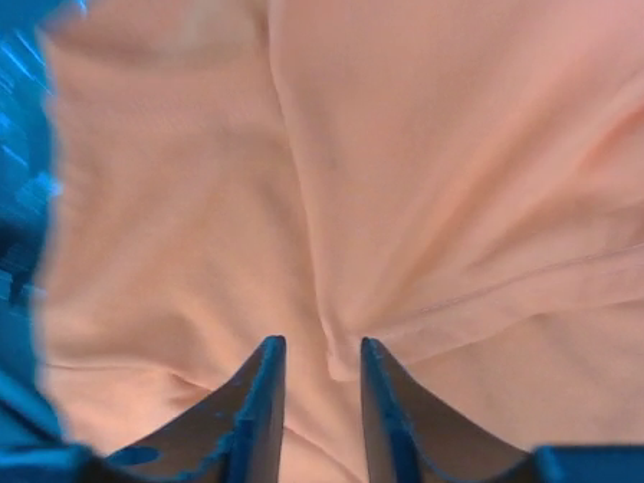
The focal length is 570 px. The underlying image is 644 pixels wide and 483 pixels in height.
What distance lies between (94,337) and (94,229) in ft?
0.150

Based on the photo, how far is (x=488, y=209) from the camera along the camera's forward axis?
0.217m

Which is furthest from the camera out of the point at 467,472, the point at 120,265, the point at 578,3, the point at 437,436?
the point at 120,265

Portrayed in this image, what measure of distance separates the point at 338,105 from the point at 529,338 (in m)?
0.118

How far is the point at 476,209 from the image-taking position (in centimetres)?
21.8

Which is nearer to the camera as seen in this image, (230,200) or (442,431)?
(442,431)

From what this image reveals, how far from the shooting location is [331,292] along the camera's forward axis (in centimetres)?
22.6

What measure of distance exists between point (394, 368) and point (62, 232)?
177 millimetres

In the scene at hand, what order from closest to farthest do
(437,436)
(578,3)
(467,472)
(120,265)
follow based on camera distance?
(467,472) → (437,436) → (578,3) → (120,265)

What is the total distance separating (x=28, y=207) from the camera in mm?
242

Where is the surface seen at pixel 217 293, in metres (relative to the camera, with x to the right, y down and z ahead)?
(-0.043, 0.022, 0.232)

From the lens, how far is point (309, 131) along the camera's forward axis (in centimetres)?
22.4

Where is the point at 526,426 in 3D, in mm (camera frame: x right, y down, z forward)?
(82, 74, 218)

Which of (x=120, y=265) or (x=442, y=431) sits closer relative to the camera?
(x=442, y=431)

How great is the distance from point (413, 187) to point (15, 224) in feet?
0.556

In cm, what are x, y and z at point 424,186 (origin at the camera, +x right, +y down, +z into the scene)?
(4.0, -2.1, 22.0)

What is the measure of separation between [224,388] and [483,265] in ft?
0.458

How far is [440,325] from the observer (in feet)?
0.725

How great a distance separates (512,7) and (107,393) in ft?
0.733

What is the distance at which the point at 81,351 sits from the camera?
0.238m

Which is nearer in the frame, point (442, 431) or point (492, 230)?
point (442, 431)

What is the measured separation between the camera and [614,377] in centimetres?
21.4

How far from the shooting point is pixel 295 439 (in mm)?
229
